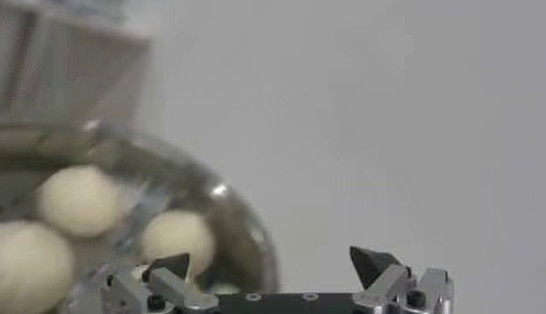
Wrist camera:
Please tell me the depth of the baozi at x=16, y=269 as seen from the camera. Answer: The baozi at x=16, y=269 sits about 25.5 centimeters away.
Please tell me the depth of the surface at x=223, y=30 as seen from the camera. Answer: The surface at x=223, y=30 sits about 77.6 centimeters away.
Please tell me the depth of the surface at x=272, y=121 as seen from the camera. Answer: The surface at x=272, y=121 sits about 67.2 centimeters away.
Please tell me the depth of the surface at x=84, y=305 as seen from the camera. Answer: The surface at x=84, y=305 sits about 30.2 centimeters away.
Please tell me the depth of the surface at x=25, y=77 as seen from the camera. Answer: The surface at x=25, y=77 sits about 139.7 centimeters away.
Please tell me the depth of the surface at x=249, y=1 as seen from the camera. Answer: The surface at x=249, y=1 sits about 73.6 centimeters away.
